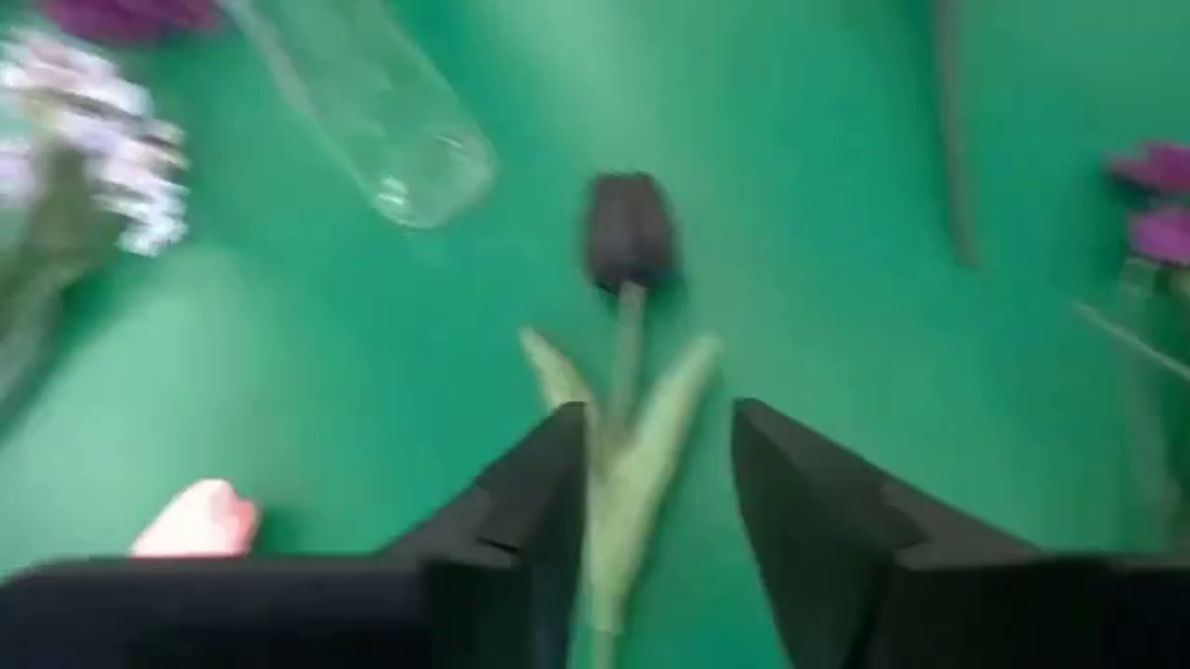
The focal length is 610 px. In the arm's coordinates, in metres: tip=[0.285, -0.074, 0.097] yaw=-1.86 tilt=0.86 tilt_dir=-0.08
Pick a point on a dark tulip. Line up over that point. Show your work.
Dark tulip: at (629, 227)
Where the gripper would land: (697, 529)
Offset right in the image ≈ -0.014 m
Offset up in the image ≈ 0.098 m
Image right, in the arm's axes = (cos(yaw), sin(yaw)) = (cos(-1.86), sin(-1.86)) = (-0.285, -0.958)
Image up, in the arm's axes = (-sin(yaw), cos(yaw)) = (0.958, -0.285)
Move = offset right · image right + offset up · image up = -0.014 · (-0.285, -0.958) + 0.098 · (0.958, -0.285) = (0.098, -0.015) m
New position = tip + move = (0.285, -0.074) + (0.098, -0.015) = (0.383, -0.089) m
Length of the move = √(0.098² + (-0.015)²) = 0.099 m
Lined up before the move (within 0.02 m)? 0.099 ≥ 0.02, so no
